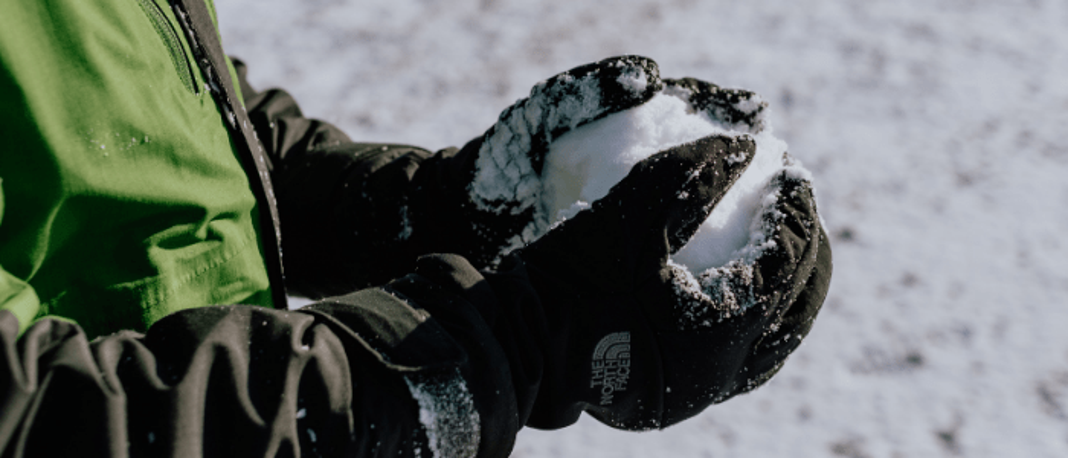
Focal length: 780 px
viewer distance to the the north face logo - 421 mm
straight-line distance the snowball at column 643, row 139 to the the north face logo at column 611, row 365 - 141 mm
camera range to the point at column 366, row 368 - 357 mm
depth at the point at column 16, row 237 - 336 mm
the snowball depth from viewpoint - 474 mm
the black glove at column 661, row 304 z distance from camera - 413 mm
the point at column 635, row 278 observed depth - 417 mm
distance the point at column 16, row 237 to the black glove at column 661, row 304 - 305 mm
